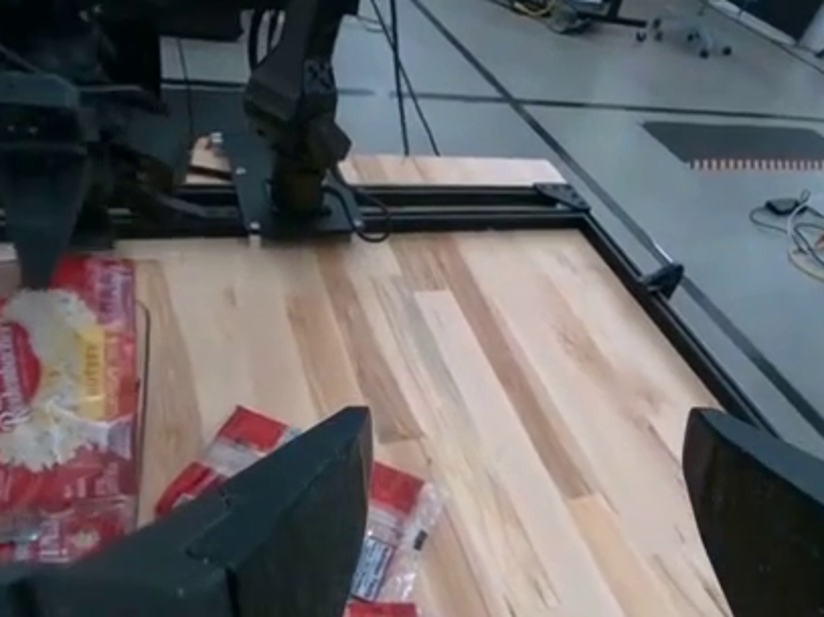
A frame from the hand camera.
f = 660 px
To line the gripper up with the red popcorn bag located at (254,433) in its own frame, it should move 18 centimeters to the left and 19 centimeters down.
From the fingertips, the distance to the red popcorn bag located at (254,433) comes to 42 centimeters.
